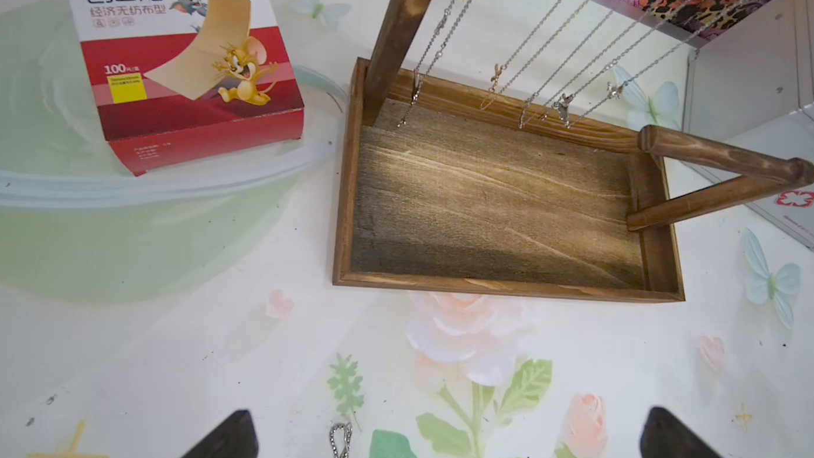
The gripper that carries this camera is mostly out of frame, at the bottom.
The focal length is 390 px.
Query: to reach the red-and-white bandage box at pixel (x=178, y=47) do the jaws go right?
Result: No.
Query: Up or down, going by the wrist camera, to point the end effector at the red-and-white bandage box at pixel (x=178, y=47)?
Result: up
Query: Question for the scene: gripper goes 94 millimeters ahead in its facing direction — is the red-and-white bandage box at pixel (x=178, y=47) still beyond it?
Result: Yes.
